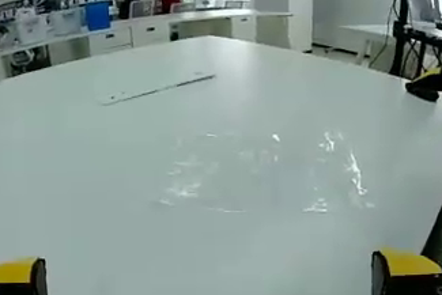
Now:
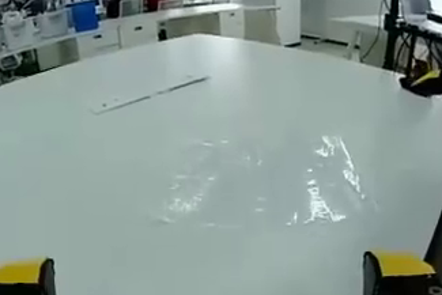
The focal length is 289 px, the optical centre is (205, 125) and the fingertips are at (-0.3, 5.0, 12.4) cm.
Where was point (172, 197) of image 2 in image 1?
[173, 182]
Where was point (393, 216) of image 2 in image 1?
[393, 212]
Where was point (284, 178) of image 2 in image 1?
[286, 171]
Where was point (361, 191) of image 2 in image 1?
[361, 187]
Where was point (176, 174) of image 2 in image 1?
[177, 161]
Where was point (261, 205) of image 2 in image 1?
[263, 197]
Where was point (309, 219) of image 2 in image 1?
[308, 210]
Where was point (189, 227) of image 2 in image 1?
[190, 216]
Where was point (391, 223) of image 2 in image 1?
[390, 219]
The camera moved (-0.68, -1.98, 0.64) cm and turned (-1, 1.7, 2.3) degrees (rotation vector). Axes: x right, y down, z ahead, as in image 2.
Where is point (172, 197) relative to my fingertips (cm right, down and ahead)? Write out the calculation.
Same point in image 1: (173, 182)
Lens distortion: small
Corrected for the turn = (173, 182) rotated by (1, -1.7, -2.3) degrees = (167, 178)
Disparity in y = 178 - 197 = -19 px
Pixels from centre = 178 - 125 = 53 px
Depth = (focal length * move down - pixels from centre * move ahead) / disparity = (289 * (-1.98) - 53 * 0.64) / (-19) = (-572.22 - 33.92) / (-19) = -606.14 / (-19) = 31.9 cm
Right of the camera ~ -3.8 cm
Down from the camera ~ 8.1 cm
Offset = (right, down, depth) - fingertips = (-3.8, 8.1, 31.9) - (-0.3, 5.0, 12.4) = (-3.5, 3.1, 19.5) cm
Is that point where the fingertips would close? no
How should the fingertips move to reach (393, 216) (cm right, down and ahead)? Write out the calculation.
Same point in image 1: (393, 212)
Lens distortion: too large to triangulate
Depth by eye ~ 25.9 cm
Right of the camera ~ 20.9 cm
Down from the camera ~ 10.1 cm
Offset = (right, down, depth) - fingertips = (20.9, 10.1, 25.9) - (-0.3, 5.0, 12.4) = (21.2, 5.1, 13.5) cm
Is that point where the fingertips would close? no
